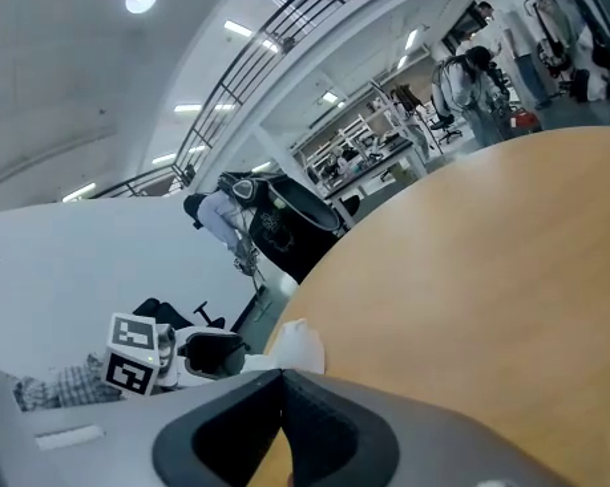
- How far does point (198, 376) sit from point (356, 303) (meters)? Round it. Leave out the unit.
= 0.27
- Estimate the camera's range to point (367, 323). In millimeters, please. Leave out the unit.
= 275
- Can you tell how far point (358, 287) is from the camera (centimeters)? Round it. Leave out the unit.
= 37
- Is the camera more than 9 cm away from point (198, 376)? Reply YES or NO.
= YES
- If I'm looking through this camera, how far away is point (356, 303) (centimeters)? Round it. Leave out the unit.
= 33
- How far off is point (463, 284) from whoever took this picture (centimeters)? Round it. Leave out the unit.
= 21
